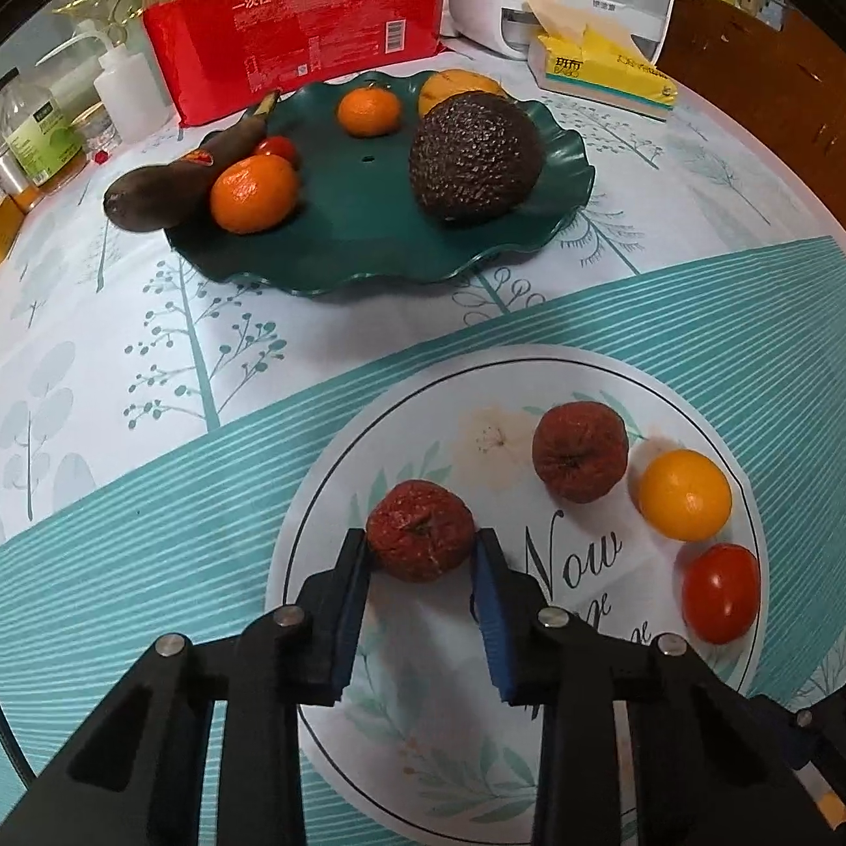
To grasp the wrinkled dark-red fruit seen at (422,527), the gripper must open about 29 mm.
Between the avocado seen at (476,153) and the wrinkled dark-red fruit seen at (422,527), the greater distance from the camera belongs to the avocado.
The green dish seen at (356,224) sits 171 mm from the camera.
